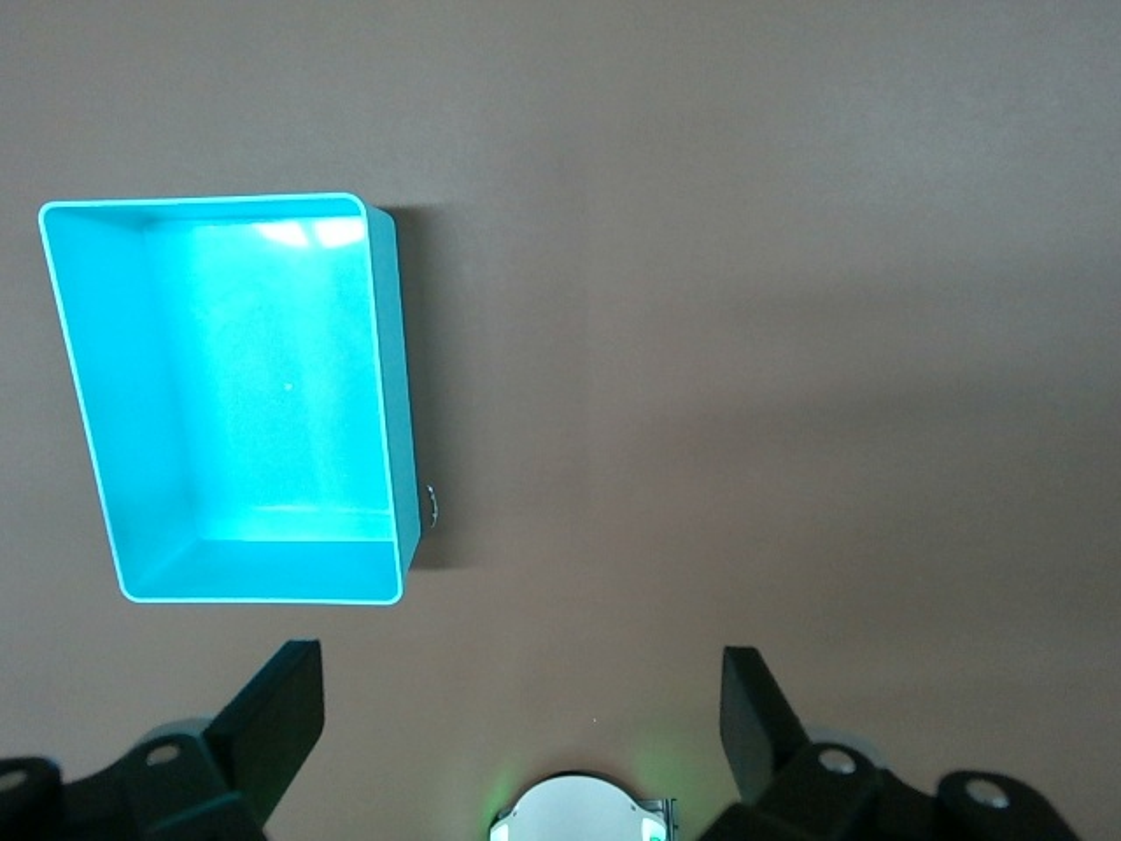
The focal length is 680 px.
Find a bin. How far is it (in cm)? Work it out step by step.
Location: (211, 205)
Edges: (81, 414), (409, 389)
Span in pixels = √((409 − 81)² + (414 − 389)²) = 329 px
True span ≈ 25.5 cm
Distance = focal length × true span ÷ span in pixels = 680 × 25.5 ÷ 329 = 52.7 cm
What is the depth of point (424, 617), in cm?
67.3
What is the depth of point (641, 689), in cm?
68.5
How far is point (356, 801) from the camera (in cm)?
73.5
